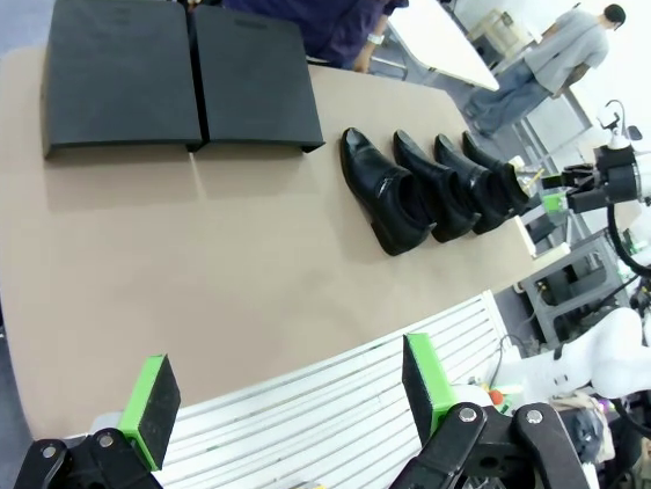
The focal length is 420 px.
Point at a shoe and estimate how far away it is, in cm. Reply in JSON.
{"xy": [385, 187], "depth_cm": 72.2}
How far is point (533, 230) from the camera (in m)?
2.431
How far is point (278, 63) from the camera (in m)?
0.683
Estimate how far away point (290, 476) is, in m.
0.630
